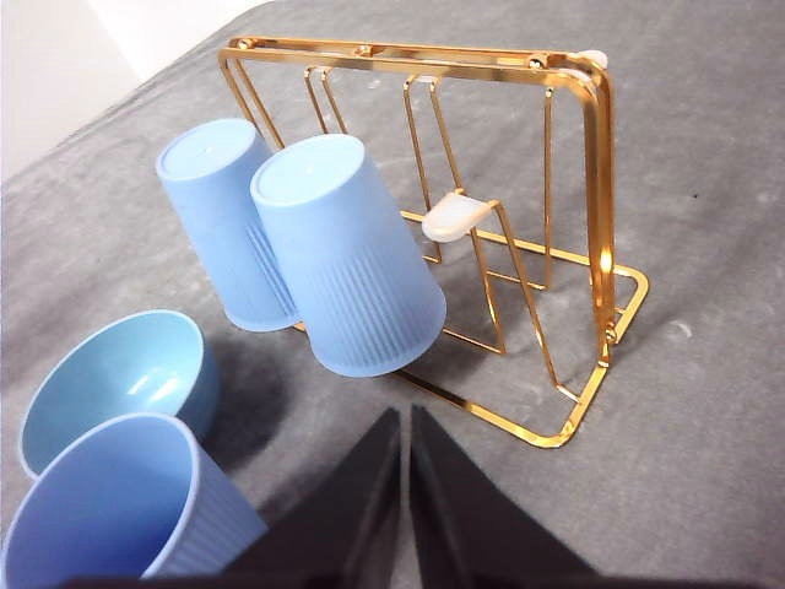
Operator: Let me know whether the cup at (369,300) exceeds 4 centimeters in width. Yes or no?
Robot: Yes
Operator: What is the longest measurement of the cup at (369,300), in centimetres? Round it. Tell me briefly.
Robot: About 13 centimeters, I think.
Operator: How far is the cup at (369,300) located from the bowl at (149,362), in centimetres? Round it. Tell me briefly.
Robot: Around 20 centimeters.
